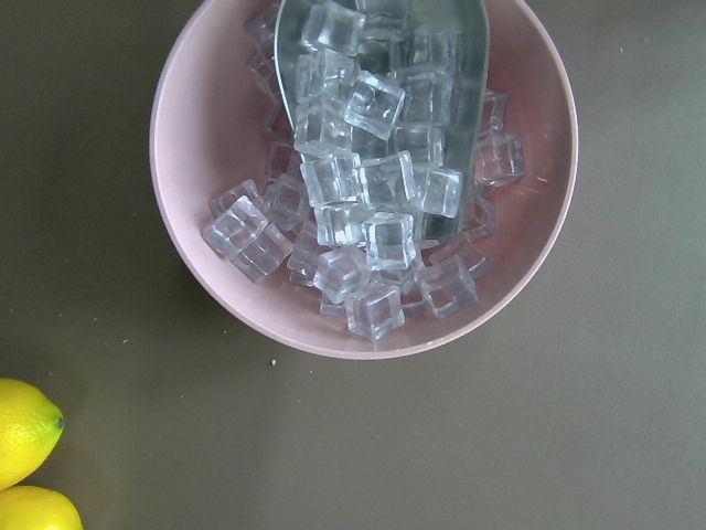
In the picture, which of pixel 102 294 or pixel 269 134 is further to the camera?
pixel 102 294

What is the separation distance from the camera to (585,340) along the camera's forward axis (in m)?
0.336

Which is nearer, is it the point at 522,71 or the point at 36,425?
the point at 522,71

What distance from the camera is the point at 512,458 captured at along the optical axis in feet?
1.110

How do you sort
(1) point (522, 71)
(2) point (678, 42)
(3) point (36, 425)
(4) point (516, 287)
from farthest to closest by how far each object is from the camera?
(2) point (678, 42), (3) point (36, 425), (1) point (522, 71), (4) point (516, 287)

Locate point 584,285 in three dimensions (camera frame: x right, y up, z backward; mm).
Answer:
(151, -14, -335)

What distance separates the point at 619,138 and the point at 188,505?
14.68 inches

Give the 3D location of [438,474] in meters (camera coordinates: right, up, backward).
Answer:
(0.056, -0.140, -0.338)

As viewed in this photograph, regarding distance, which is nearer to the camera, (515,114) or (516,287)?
(516,287)

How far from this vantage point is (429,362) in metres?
0.337

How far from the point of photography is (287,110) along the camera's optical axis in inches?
9.79

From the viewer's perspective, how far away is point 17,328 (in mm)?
336

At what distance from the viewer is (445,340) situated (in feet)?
0.784

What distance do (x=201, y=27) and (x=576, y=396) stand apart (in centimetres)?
31.2

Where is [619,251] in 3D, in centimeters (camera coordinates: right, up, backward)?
(17.4, 0.8, -33.4)

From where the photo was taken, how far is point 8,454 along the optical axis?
28.6 cm

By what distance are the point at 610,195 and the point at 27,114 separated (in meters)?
0.386

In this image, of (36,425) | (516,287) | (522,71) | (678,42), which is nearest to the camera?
(516,287)

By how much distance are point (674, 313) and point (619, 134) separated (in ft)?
0.404

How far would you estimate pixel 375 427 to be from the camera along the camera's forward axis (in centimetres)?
33.8

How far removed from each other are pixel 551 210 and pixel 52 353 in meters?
0.320

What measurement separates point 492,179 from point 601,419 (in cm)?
18.2

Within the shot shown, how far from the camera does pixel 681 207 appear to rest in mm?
334
